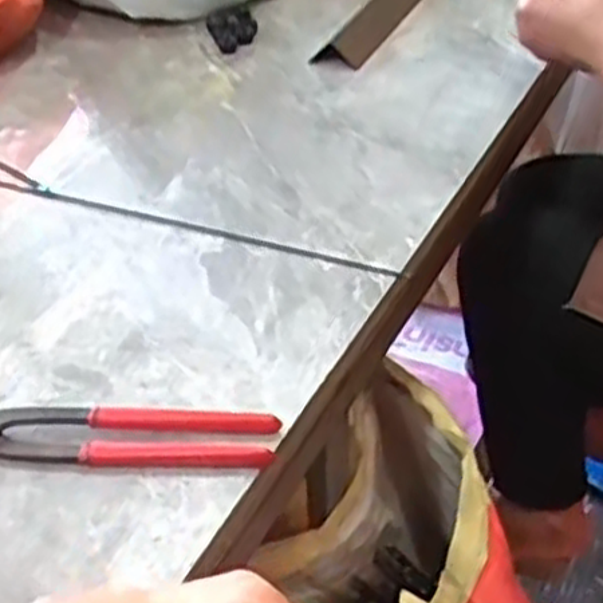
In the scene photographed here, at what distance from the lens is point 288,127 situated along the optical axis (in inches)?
32.10

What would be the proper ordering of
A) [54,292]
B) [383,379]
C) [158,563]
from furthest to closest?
[383,379]
[54,292]
[158,563]

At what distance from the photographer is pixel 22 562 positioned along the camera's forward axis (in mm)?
490

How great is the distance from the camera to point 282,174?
2.481ft

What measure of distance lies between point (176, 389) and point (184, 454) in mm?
54

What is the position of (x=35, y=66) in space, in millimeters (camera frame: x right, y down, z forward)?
(-255, -226, 905)

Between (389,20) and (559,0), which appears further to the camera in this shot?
(389,20)

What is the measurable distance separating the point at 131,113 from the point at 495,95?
32.0 centimetres

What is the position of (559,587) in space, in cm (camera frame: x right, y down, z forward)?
(35.0, 38.9, 129.3)

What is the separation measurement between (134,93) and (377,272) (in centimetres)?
34.5

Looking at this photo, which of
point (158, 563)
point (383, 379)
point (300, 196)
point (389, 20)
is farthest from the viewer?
point (389, 20)

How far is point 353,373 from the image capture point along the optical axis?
625 millimetres

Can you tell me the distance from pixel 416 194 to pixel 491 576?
0.929 ft

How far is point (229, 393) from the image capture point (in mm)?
583

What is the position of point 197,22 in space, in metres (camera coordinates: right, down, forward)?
(-0.103, -0.278, 0.941)

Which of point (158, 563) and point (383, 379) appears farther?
point (383, 379)

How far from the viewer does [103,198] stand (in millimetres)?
763

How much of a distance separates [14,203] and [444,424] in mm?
380

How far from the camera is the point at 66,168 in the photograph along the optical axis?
0.81m

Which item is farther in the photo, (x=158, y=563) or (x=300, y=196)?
(x=300, y=196)

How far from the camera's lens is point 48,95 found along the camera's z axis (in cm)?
88.0

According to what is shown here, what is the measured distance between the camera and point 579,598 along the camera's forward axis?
1279mm

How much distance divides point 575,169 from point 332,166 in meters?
0.33
